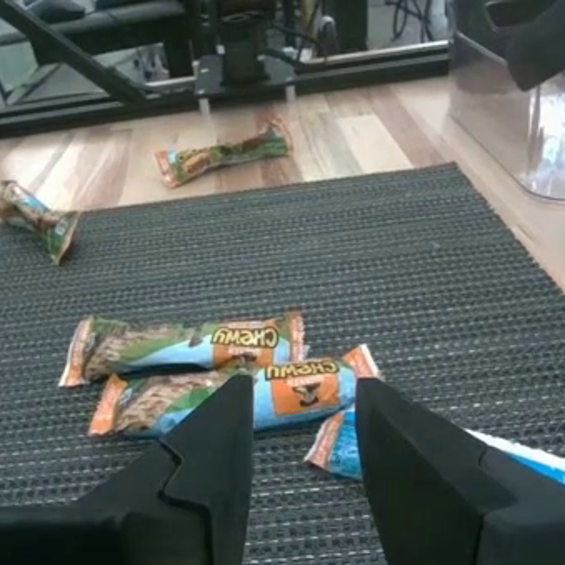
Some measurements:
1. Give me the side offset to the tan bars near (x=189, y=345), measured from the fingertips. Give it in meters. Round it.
My estimate is 0.05 meters to the left.
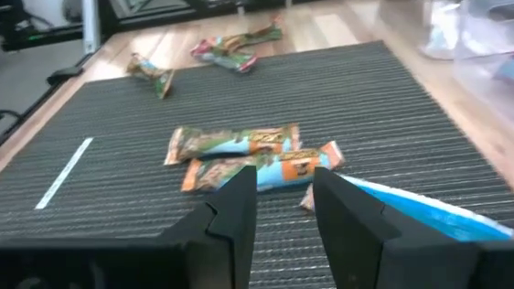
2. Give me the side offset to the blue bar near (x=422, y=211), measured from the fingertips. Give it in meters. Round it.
My estimate is 0.09 meters to the right.
